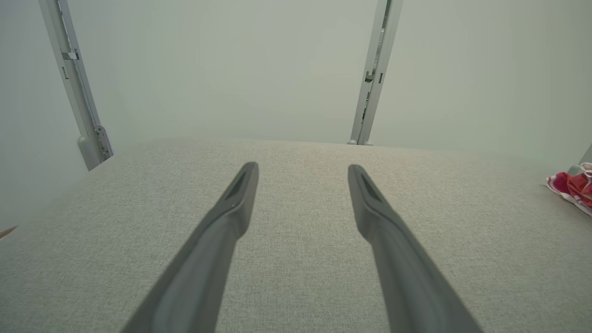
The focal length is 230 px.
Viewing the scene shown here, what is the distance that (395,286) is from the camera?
0.061m

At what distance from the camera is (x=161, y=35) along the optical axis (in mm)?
719

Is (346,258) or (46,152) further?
(46,152)

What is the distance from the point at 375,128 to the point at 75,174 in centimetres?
107.4

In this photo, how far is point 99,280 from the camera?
0.209m

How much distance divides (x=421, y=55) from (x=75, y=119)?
1173 mm

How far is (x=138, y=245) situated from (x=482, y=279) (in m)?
0.384

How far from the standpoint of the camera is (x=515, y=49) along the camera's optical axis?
738 mm

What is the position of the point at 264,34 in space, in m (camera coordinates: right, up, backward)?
(-0.102, 0.400, -0.726)

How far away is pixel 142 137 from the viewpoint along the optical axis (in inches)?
34.63

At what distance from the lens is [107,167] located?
395mm

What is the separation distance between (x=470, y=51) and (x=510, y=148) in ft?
1.557

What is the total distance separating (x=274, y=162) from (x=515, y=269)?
14.47 inches

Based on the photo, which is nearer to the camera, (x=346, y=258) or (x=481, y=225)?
(x=346, y=258)

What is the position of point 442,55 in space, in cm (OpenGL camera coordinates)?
(50.0, 35.2, -75.5)

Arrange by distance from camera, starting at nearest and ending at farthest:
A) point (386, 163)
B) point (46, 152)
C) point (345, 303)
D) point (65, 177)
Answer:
point (345, 303), point (386, 163), point (46, 152), point (65, 177)

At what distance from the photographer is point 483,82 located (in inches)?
31.20

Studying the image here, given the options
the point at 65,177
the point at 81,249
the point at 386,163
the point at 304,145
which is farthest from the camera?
the point at 65,177

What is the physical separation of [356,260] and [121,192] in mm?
340

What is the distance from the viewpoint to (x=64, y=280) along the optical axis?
0.205m

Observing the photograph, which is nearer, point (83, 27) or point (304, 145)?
point (304, 145)

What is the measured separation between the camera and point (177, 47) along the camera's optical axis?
0.738m

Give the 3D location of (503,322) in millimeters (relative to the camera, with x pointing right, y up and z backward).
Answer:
(202, -161, -205)
